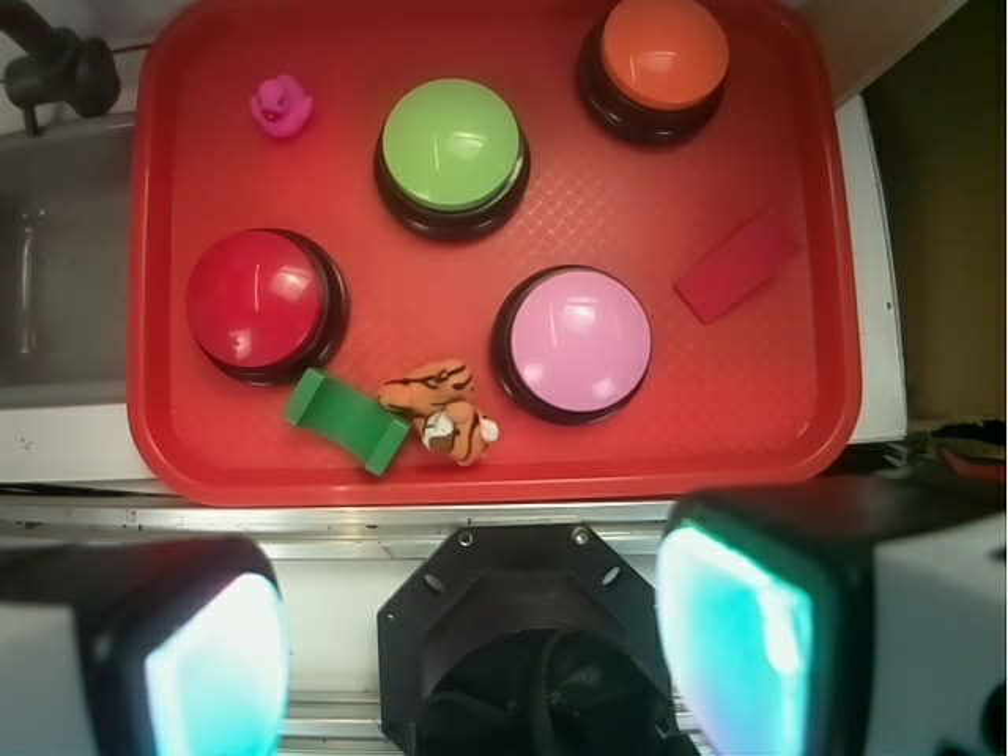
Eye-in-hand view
To set a block down between the pink duck and the small red block @ <736, 265> in the image, which side of the pink duck should it go on, left or right?
right
If you were aiming the camera, would you swing it right or left to put the orange button @ <662, 52> dead centre?
right
If objects are stored in an array ordered by image column, with index 0 at the left, which gets the last index: the green button @ <452, 145> or the pink duck?
the green button
Picture a shutter sliding down over the image from the top. Which gets covered first: the small red block @ <736, 265> or the green button @ <452, 145>?
the green button
Which way would you flick the small red block @ <736, 265>, left or right from the camera's view, to shrink its gap to the green button @ <452, 145>?
left
